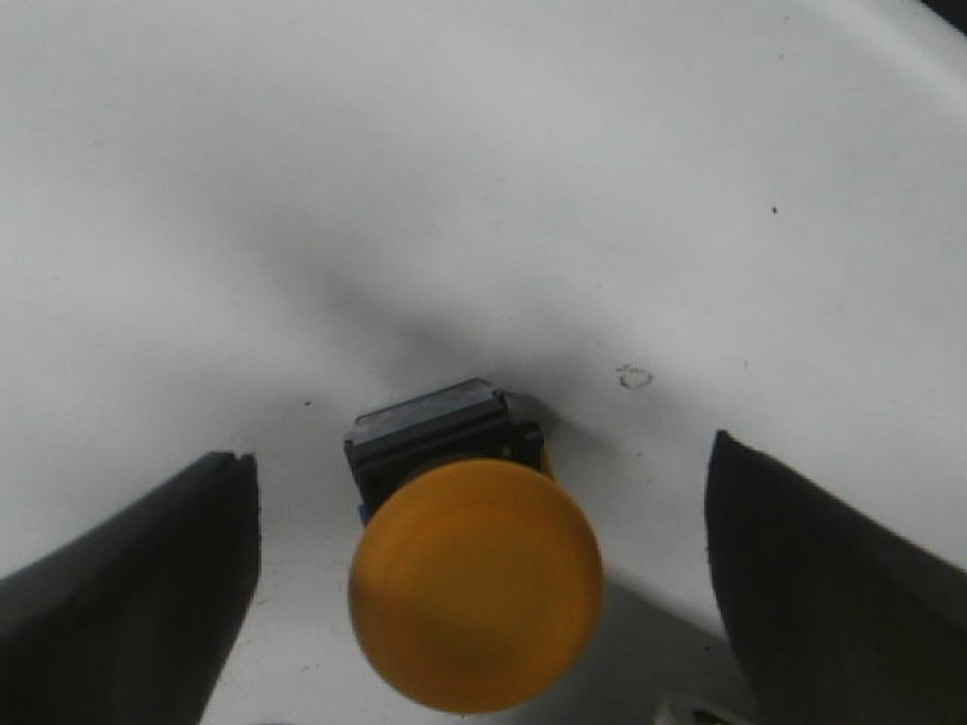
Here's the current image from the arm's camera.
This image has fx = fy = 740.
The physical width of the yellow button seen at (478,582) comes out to 0.038 meters.
